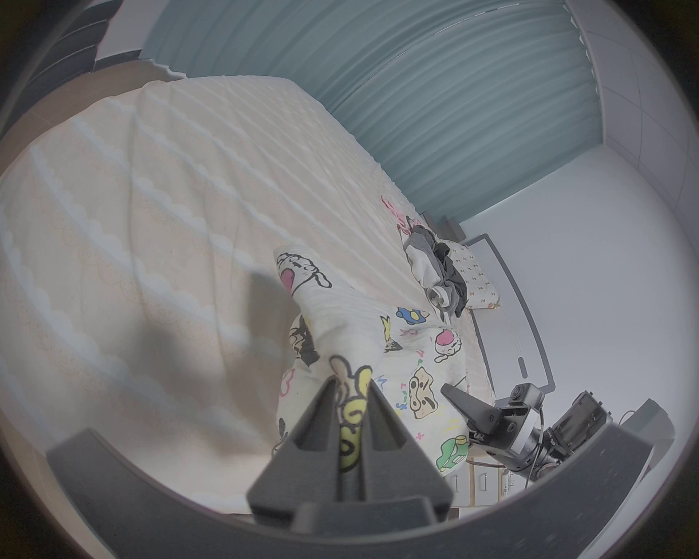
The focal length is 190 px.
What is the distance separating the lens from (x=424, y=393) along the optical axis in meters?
0.153

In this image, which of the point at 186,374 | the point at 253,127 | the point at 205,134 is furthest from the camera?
the point at 253,127

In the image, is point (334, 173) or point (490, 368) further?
point (490, 368)

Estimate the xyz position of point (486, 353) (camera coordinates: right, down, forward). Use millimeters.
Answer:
(1040, 554, 1163)

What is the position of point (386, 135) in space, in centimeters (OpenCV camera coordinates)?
(28.5, -109.1, 119.7)

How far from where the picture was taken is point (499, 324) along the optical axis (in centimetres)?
118.8

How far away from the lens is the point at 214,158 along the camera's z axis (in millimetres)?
207

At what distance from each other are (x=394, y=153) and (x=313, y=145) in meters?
1.133

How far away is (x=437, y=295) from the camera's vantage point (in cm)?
62.5

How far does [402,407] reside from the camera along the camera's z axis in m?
0.133

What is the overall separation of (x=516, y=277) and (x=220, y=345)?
1.852m

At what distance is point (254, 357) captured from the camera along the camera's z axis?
0.154 m

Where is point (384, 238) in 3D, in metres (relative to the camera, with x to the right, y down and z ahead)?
(0.106, -0.123, 0.549)

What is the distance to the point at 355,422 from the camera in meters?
0.063

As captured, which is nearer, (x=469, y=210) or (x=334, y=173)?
(x=334, y=173)

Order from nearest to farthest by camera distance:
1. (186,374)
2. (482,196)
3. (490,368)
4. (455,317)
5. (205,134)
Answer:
(186,374), (205,134), (455,317), (490,368), (482,196)

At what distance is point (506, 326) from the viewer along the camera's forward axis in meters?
1.141

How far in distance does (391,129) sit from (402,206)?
0.728 m

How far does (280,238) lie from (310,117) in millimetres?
688

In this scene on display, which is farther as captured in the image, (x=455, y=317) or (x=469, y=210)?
(x=469, y=210)

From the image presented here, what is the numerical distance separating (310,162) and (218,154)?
0.814ft

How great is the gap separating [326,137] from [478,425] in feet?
2.801

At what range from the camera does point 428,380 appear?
0.164 metres
